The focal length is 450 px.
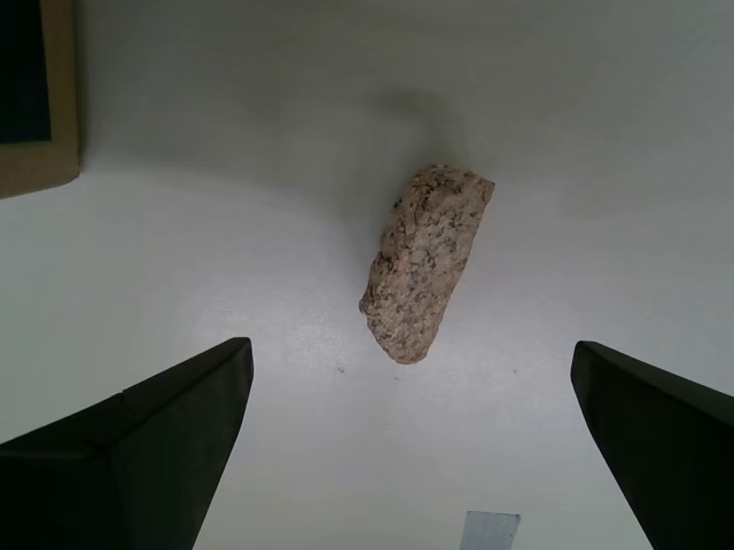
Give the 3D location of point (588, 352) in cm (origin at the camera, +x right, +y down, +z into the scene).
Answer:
(4.8, 1.8, 9.9)

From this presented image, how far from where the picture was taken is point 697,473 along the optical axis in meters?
0.07

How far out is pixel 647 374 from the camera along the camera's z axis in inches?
3.32

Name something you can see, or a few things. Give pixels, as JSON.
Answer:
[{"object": "rock", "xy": [427, 260]}]

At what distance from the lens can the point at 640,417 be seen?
3.24 inches

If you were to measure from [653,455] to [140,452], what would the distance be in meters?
0.09

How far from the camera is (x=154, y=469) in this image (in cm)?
6.7

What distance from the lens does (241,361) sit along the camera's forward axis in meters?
0.10

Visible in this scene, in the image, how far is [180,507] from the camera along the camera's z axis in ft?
0.25

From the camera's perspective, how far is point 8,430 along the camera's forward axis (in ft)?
0.59

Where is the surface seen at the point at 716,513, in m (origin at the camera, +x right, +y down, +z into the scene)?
(0.052, 0.037, 0.067)

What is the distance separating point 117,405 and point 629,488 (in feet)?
0.31

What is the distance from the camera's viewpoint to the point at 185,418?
76 millimetres
